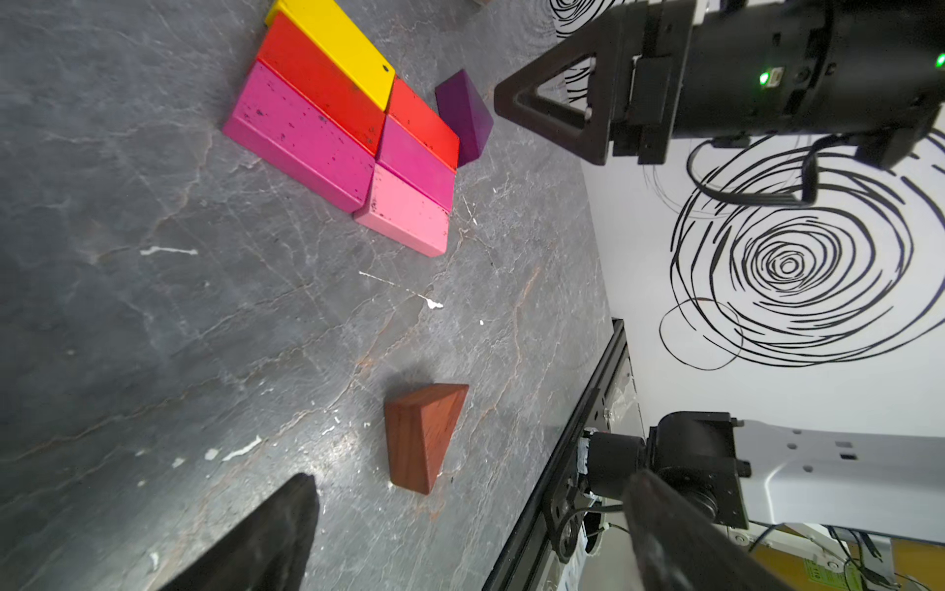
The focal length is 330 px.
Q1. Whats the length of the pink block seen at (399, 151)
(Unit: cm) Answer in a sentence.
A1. My estimate is 5.8cm.

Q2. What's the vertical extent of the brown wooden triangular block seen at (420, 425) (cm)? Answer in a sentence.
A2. It's 2.9cm tall.

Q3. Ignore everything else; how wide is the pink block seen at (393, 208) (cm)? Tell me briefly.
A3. Probably around 3.1cm.

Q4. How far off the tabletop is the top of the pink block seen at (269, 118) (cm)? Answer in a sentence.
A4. It reaches 1.5cm.

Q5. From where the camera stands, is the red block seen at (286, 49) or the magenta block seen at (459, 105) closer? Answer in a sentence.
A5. The red block is the nearer one.

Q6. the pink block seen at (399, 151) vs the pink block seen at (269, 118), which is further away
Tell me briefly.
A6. Looks like the pink block seen at (399, 151).

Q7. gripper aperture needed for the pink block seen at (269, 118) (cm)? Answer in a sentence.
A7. It's about 3.2cm across.

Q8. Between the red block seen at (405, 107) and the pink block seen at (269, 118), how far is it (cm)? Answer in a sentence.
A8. They're about 8.7cm apart.

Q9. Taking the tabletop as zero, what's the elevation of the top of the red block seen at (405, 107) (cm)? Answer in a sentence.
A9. Its top is 1.5cm up.

